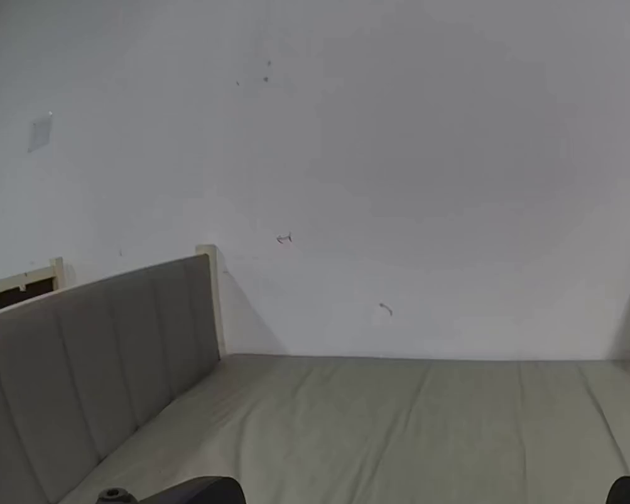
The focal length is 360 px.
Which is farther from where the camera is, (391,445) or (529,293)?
(529,293)

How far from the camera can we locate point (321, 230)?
3.744 ft

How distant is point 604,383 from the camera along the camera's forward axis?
737mm

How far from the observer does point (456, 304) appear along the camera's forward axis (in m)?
1.048

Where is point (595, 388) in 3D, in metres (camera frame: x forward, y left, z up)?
(0.721, -0.766, -0.366)

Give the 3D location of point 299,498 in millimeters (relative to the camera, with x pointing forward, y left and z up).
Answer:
(502, 50, -398)

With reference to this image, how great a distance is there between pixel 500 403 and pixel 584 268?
57.2 centimetres

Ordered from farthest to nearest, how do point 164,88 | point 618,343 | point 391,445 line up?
point 164,88
point 618,343
point 391,445

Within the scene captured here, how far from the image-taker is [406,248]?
42.41 inches

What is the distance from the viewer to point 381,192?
108.2 centimetres

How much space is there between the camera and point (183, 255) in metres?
1.281

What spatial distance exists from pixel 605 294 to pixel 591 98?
67.6 centimetres

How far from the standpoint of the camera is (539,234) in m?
0.960

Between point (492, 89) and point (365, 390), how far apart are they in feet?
3.210

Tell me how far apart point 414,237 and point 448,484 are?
28.97 inches

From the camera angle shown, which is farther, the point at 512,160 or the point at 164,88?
the point at 164,88

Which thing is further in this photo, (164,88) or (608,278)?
(164,88)

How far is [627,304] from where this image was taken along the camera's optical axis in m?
0.882

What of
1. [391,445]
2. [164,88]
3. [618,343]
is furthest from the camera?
[164,88]

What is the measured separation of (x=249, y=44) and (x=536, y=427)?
57.05 inches

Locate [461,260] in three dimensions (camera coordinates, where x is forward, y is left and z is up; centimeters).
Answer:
(103.4, -44.7, -1.9)

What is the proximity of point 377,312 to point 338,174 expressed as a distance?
451 mm

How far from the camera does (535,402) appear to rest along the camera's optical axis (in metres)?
0.709
